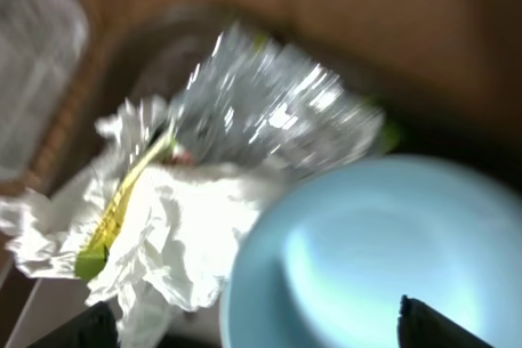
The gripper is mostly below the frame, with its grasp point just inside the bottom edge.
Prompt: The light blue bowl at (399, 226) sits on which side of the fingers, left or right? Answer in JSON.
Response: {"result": "right"}

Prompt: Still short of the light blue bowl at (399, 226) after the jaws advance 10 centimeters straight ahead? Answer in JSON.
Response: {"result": false}

